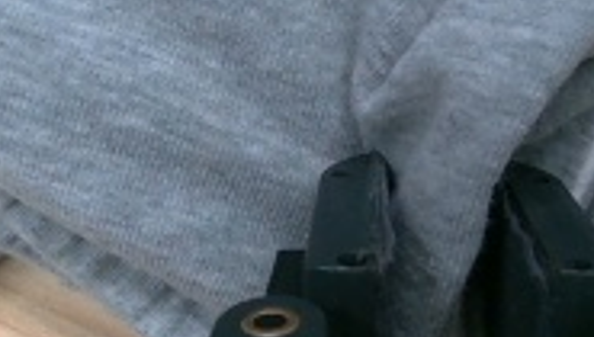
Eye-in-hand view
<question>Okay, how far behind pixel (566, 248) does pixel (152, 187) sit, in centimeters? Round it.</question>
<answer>around 3cm</answer>
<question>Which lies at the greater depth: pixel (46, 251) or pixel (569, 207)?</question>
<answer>pixel (46, 251)</answer>
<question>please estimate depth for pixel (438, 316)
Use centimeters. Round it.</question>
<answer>around 8cm</answer>
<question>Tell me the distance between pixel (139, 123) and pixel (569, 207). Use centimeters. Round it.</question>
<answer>around 6cm</answer>
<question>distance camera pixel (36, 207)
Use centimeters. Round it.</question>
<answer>around 10cm</answer>
